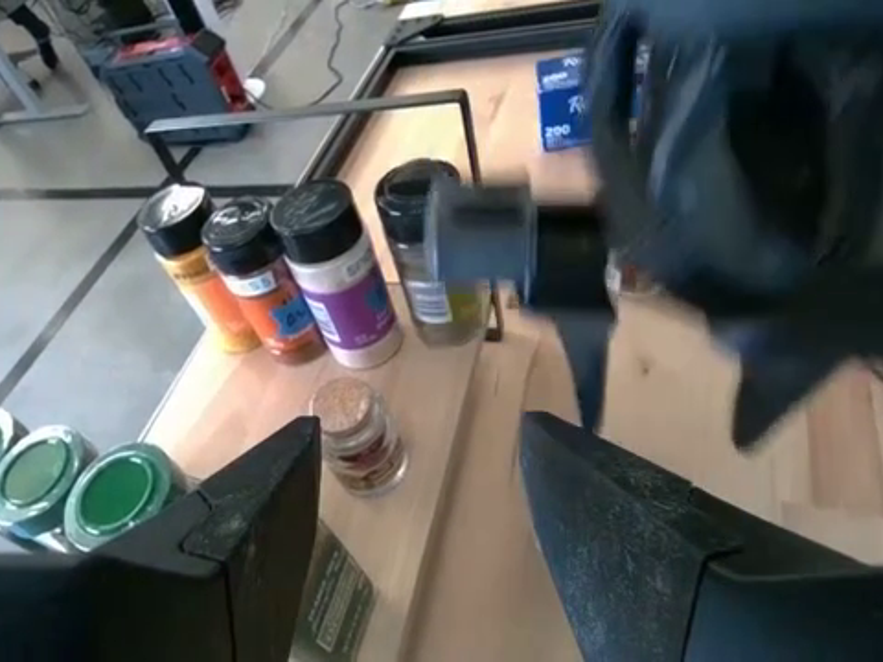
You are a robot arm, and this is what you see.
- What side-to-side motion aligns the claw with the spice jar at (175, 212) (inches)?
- Probably 4.6 in to the left.
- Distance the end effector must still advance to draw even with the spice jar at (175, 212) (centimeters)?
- About 24.5 cm.
